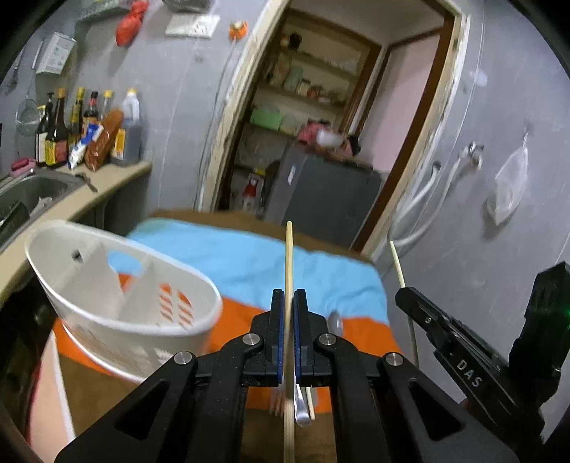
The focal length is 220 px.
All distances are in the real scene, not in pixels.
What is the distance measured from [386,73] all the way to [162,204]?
1.858 metres

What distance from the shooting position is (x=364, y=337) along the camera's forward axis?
1.053ft

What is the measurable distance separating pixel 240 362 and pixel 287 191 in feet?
3.818

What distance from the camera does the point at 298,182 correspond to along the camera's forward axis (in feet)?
3.545

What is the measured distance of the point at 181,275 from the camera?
155 mm

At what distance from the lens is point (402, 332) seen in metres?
0.747

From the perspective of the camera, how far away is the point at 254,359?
0.071m

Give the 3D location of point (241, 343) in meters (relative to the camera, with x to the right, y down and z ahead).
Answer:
(-0.017, 0.039, 0.074)

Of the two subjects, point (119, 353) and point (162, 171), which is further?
point (162, 171)

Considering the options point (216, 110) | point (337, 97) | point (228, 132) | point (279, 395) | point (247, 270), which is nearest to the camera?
point (279, 395)

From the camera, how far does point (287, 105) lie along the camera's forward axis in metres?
1.690

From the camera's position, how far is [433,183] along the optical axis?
717 millimetres

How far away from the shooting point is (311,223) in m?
1.227

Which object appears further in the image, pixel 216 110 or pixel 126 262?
pixel 216 110

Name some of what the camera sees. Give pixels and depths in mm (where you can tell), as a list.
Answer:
- wooden chopstick (288,256): 148 mm
- white utensil caddy (118,302)
- grey cabinet (320,196): 1139 mm
- sink (32,188)

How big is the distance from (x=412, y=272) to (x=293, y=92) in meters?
1.685

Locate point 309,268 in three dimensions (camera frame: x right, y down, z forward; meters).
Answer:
(0.042, 0.051, 0.400)

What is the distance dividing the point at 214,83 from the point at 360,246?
89.5 cm
